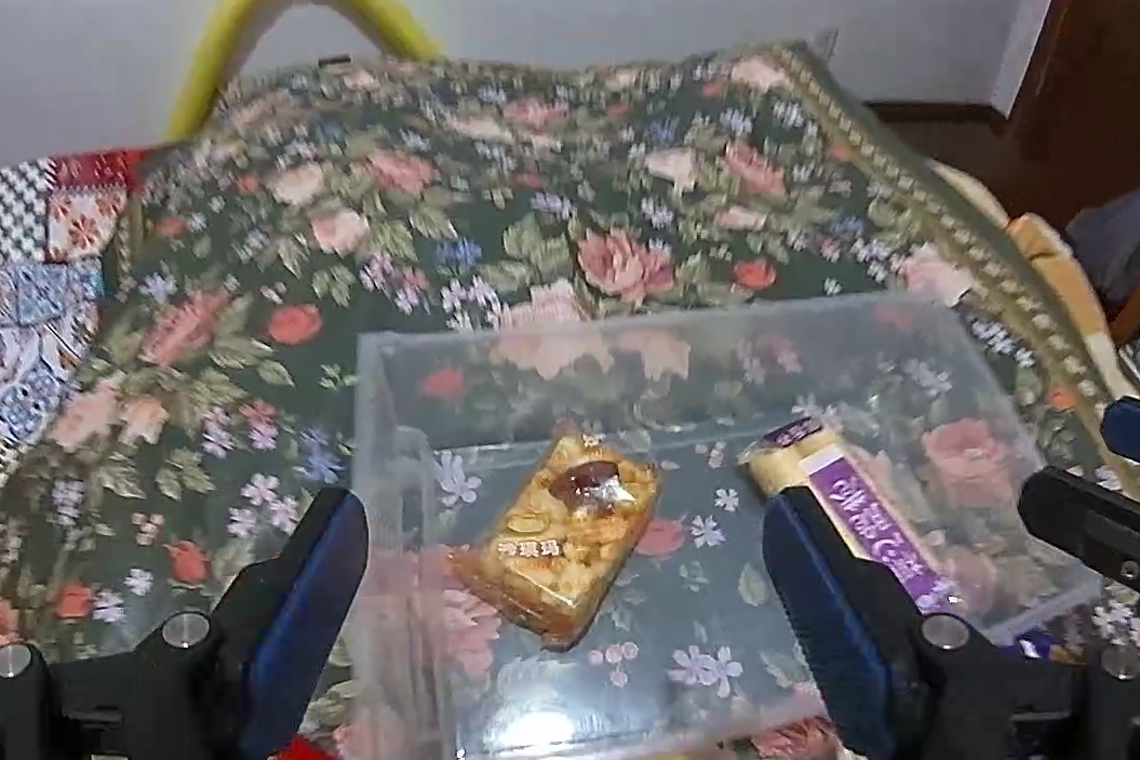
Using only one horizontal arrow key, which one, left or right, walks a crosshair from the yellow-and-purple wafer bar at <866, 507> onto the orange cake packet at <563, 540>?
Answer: left
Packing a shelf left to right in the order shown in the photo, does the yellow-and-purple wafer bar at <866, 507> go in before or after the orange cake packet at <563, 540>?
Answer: after
